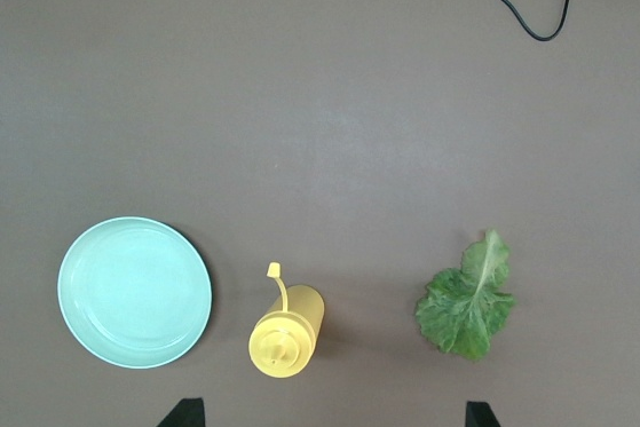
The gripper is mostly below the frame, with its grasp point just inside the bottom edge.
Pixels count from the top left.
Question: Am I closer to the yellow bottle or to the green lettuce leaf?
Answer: The yellow bottle.

